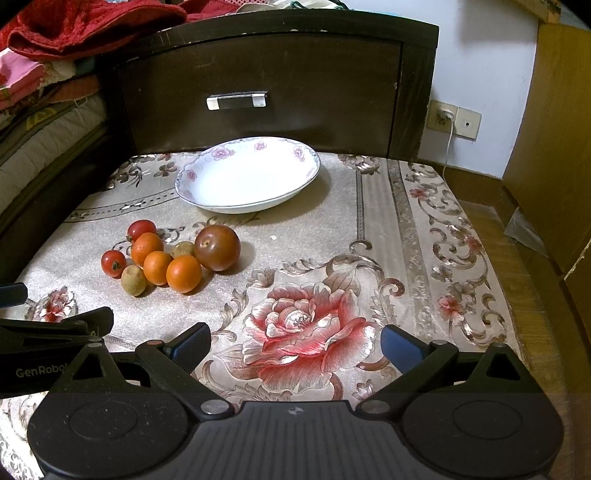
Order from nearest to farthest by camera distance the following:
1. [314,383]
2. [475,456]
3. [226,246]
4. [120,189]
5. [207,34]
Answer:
[475,456] → [314,383] → [226,246] → [207,34] → [120,189]

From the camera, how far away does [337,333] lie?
7.72 inches

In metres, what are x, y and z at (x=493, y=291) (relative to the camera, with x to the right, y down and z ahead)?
(0.187, 0.029, 0.212)

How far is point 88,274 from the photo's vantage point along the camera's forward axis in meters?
0.24

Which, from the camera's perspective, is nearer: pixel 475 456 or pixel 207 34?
pixel 475 456

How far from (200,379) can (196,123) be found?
1.249ft

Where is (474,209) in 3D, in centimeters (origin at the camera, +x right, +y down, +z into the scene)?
(58.5, -16.7, 76.0)

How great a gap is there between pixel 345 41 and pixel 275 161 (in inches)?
7.81

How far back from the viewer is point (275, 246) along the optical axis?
0.871 ft

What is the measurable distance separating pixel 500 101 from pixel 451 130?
20.1 centimetres

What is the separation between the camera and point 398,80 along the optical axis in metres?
0.29

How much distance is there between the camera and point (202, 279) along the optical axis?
24.0cm

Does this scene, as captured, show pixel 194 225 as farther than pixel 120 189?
No

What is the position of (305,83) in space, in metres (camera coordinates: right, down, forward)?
(0.011, -0.242, 0.319)

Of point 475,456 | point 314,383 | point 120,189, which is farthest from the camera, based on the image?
point 120,189

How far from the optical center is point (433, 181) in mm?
344

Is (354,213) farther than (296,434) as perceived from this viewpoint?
Yes

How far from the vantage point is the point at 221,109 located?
36.1 centimetres

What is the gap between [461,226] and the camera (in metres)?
0.28

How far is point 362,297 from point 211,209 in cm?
17.3

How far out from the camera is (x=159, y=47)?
28.0cm

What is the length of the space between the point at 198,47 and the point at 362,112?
257 mm

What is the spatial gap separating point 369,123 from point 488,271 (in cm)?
25.5
